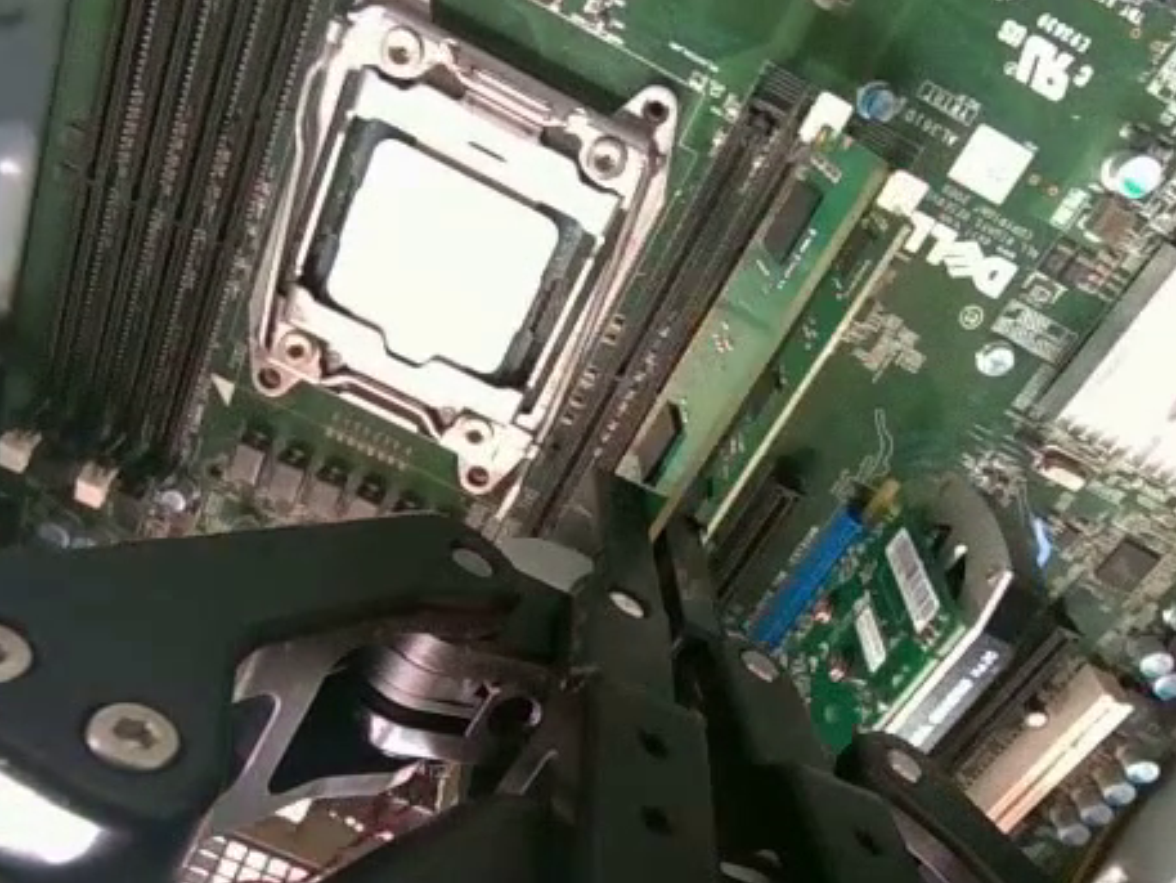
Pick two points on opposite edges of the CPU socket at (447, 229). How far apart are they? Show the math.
True size ≈ 8.2 cm
Endpoints: (370, 410), (516, 69)
Apparent size = √((516 − 370)² + (410 − 69)²) = 371 px
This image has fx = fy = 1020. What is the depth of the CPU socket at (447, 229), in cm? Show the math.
Distance from the camera = focal length × true size ÷ apparent size = 1020 × 8.2 ÷ 371 = 22.5 cm
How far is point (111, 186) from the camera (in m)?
0.229
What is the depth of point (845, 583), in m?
0.239
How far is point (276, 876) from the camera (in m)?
0.281
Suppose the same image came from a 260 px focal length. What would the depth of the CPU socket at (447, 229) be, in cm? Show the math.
Distance from the camera = focal length × true size ÷ apparent size = 260 × 8.2 ÷ 371 = 5.7 cm
